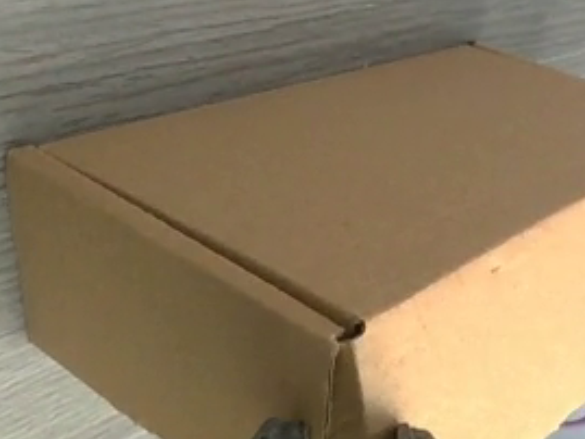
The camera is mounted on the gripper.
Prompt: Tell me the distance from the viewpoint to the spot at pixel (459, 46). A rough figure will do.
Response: 294 mm

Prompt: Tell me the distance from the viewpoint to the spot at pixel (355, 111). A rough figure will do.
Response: 224 mm

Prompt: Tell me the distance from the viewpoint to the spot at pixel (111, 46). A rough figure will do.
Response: 195 mm

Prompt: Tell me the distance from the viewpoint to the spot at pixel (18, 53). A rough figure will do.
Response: 179 mm

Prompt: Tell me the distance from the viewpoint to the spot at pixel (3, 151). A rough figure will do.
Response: 185 mm

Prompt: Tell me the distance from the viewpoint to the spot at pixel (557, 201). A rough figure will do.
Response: 180 mm

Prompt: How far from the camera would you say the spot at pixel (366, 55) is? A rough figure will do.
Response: 265 mm

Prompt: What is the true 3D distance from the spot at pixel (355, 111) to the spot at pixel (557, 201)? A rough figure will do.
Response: 64 mm

